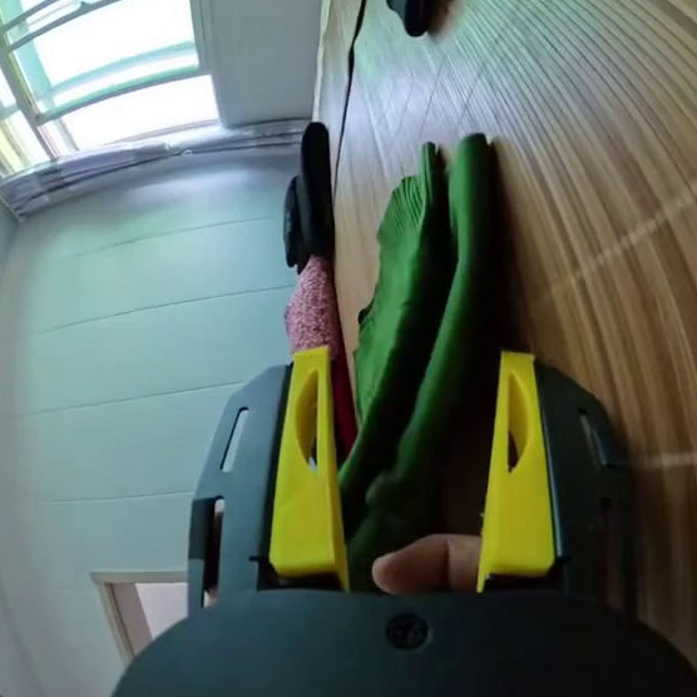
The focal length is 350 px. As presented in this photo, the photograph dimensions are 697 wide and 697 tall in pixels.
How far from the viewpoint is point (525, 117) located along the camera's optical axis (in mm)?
141

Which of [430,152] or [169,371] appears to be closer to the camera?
[430,152]

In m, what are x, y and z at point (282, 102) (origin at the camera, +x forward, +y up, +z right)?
(2.289, 1.823, -0.565)

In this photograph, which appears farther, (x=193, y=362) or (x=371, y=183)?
(x=193, y=362)

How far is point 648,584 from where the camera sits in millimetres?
80

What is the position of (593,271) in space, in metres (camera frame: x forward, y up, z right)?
(0.114, 0.032, 0.095)

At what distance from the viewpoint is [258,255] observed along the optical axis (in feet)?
8.12

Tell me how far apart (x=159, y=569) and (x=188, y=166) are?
296.9 cm

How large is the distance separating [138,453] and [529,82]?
250.2 cm

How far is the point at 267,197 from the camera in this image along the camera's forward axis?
8.625 feet

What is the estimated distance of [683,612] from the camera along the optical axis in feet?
0.20

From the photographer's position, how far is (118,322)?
7.429ft

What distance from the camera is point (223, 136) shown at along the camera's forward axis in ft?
8.00

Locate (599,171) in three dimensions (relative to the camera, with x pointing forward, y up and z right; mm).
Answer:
(102, 71, 93)

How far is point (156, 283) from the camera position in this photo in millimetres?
2365

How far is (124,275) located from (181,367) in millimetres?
905

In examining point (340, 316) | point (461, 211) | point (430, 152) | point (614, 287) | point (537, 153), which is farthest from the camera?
point (340, 316)

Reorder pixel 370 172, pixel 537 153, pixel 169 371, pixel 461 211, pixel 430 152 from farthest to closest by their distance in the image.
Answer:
pixel 169 371 > pixel 370 172 > pixel 430 152 > pixel 461 211 > pixel 537 153

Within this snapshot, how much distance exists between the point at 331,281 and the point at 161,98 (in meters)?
2.37

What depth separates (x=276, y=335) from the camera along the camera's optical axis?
230.4cm

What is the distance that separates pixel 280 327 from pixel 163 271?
1004mm

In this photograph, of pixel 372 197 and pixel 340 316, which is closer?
pixel 372 197

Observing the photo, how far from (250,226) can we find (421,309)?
2.62 m
